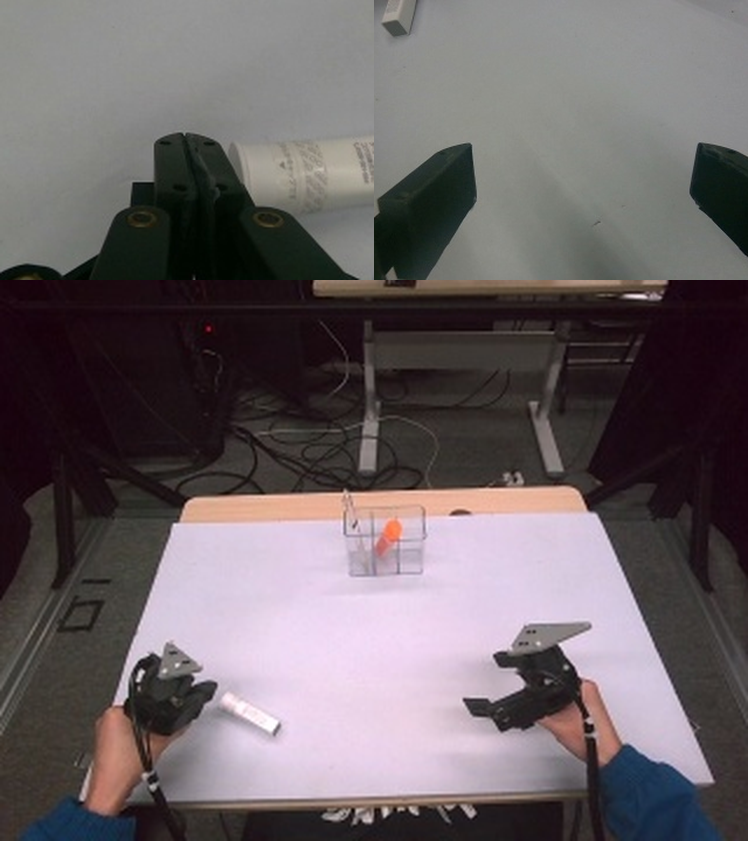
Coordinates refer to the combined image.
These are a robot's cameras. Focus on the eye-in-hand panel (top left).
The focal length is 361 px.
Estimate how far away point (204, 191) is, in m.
0.08
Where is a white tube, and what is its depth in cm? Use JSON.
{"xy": [369, 168], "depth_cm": 10.9}
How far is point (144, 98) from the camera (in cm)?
15.0
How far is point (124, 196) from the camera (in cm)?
13.7
